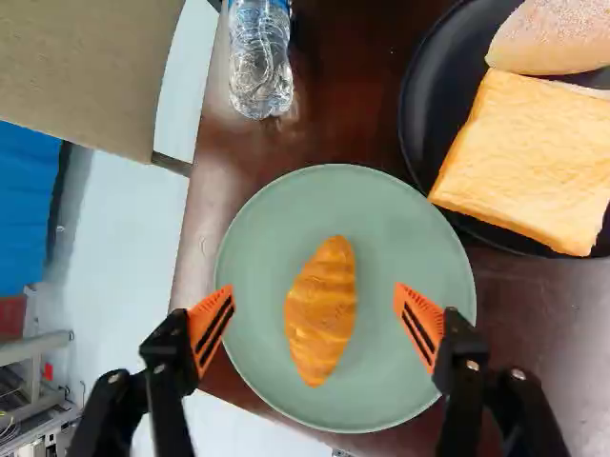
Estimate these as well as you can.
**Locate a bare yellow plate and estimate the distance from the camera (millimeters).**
I can't find the bare yellow plate in this picture.

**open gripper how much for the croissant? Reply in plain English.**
Just about 66 millimetres.

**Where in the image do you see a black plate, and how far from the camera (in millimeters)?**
(421, 143), 212 millimetres

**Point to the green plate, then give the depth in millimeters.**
(400, 214), 209 millimetres

